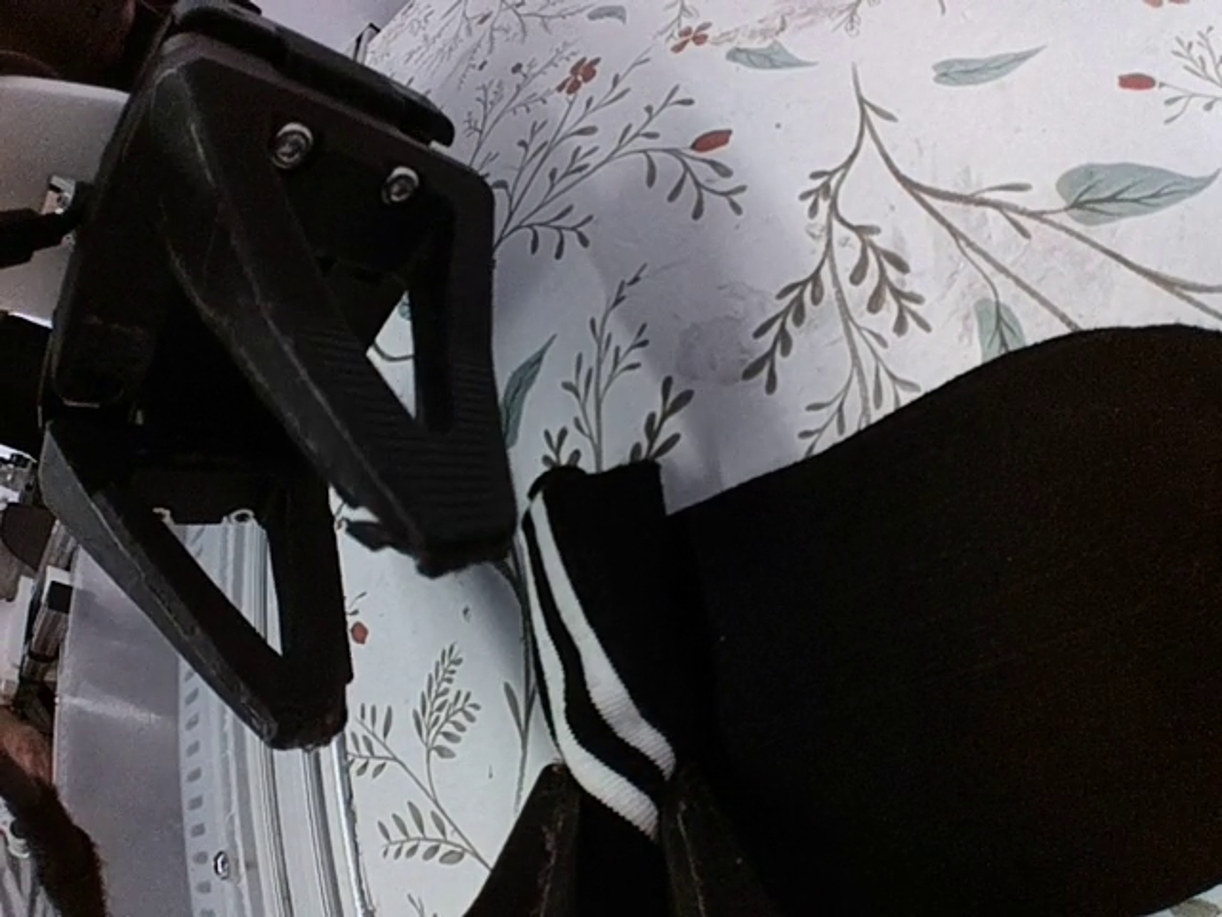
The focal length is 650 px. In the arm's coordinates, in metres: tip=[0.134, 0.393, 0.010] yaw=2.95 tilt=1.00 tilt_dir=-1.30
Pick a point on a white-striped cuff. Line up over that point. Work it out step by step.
White-striped cuff: pixel (602, 707)
Where the gripper would land: (622, 787)
Offset right in the image ≈ 0.005 m, after correcting for the viewing angle (in raw pixels, the point is left of the landing spot)
Offset up in the image ≈ 0.013 m
Image right, in the arm's axes = (cos(yaw), sin(yaw)) = (cos(2.95), sin(2.95)) = (-0.982, 0.190)
Image up, in the arm's axes = (-sin(yaw), cos(yaw)) = (-0.190, -0.982)
Move = offset right × image right + offset up × image up = 0.005 × (-0.982, 0.190) + 0.013 × (-0.190, -0.982) = (-0.007, -0.012) m
Goal = tip + move = (0.134, 0.393) + (-0.007, -0.012) = (0.127, 0.381) m
Distance to move = √((-0.007)² + (-0.012)²) = 0.014 m
Lined up before moving (within 0.02 m)? 0.014 < 0.02, so yes
